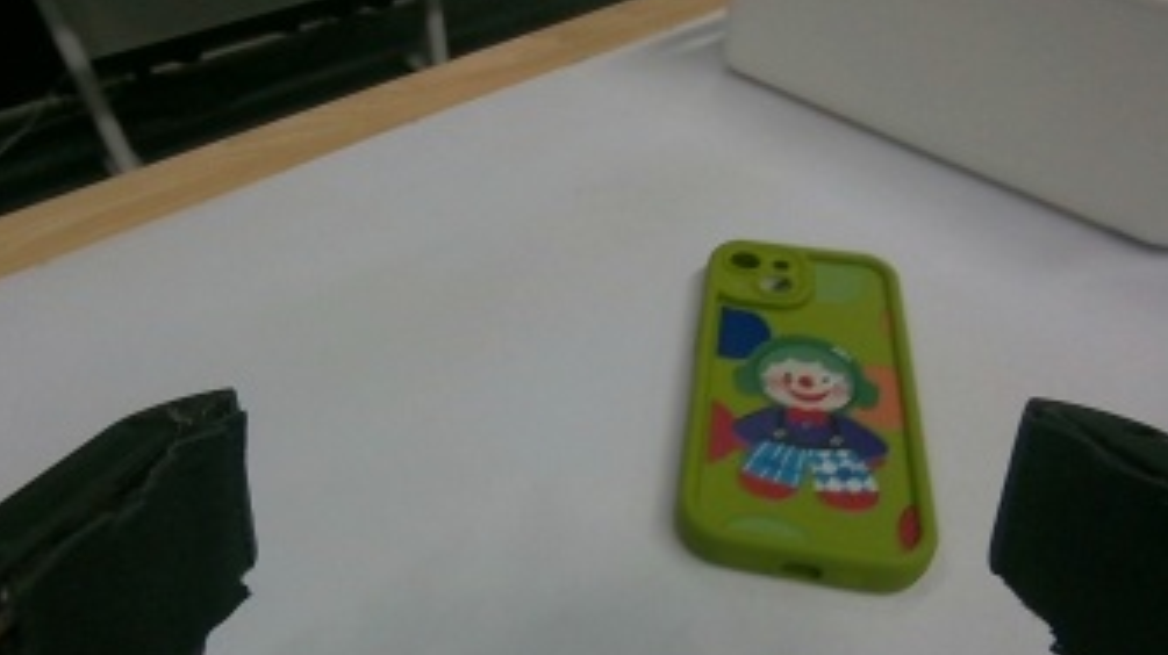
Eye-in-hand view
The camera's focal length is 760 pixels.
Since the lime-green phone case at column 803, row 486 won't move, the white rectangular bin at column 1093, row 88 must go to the left in the image to meet it.
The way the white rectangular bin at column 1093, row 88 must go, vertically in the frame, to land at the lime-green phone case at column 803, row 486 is down.
